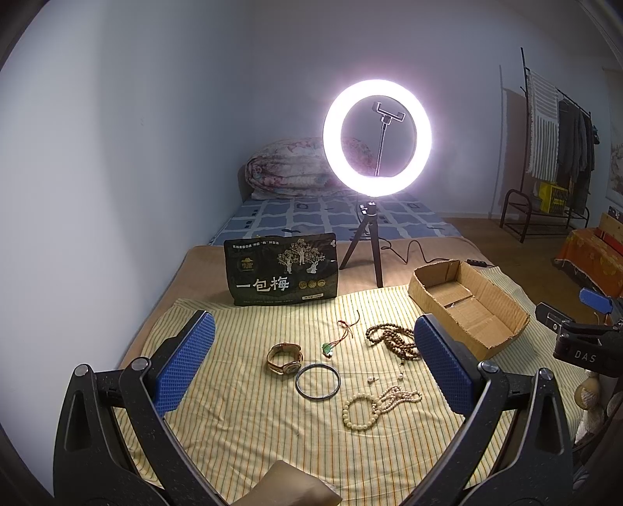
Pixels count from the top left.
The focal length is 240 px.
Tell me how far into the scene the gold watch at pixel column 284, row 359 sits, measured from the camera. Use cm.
Its depth is about 38.1 cm.

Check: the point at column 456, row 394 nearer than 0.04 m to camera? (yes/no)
no

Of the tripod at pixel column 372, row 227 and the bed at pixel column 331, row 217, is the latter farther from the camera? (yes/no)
yes

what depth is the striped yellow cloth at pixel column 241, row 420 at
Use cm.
About 27.1 cm.

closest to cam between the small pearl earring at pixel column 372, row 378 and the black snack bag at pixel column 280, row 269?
The small pearl earring is closest.

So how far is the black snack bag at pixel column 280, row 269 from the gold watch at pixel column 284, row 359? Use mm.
Somewhere around 187 mm.

